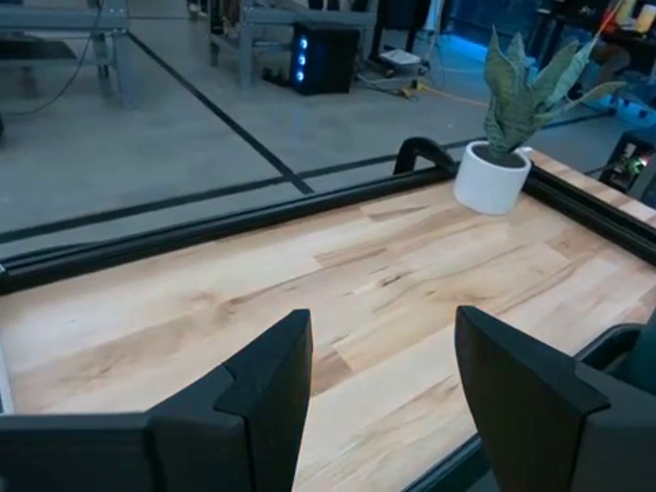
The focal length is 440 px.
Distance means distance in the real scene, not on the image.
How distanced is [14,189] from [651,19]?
421.4 centimetres

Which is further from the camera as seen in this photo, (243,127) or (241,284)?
(243,127)

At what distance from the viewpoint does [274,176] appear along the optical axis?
244.6cm

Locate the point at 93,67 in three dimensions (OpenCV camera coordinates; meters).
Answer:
(-1.778, -1.354, 3.404)

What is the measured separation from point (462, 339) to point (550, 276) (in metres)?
0.50

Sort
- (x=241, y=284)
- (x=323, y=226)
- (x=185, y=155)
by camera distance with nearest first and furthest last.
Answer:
(x=241, y=284), (x=323, y=226), (x=185, y=155)

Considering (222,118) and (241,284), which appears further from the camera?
(222,118)

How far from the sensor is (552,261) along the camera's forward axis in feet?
1.86

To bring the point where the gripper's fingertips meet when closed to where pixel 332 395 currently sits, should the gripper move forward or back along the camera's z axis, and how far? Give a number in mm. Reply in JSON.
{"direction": "forward", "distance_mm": 256}

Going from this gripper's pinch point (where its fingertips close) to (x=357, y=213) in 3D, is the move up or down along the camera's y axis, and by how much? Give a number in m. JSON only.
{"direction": "up", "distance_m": 0.063}

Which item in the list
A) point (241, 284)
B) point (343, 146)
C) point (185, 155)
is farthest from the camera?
point (343, 146)

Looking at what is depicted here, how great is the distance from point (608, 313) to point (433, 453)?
0.990 feet

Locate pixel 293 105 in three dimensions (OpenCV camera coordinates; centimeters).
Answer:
(-26.2, -106.3, 338.0)

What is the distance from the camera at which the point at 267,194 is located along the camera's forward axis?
228.7cm

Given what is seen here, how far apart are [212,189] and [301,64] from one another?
5.571 feet

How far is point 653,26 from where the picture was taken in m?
3.17

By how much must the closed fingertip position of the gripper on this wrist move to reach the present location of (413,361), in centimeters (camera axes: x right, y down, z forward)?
(6.5, 8.6, 29.6)

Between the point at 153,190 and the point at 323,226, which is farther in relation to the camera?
the point at 153,190

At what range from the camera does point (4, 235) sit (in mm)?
1805

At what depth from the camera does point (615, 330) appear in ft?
1.44

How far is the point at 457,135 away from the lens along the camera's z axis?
10.932 feet

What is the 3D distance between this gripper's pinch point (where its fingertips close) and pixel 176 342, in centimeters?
32.3

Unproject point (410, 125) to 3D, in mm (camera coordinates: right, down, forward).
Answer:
(637, -928, 3389)

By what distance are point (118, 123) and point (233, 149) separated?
2.470 ft

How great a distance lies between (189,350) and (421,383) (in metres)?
0.20

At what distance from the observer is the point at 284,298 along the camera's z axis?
1.475 feet

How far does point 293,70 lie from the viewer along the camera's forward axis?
3.57 metres
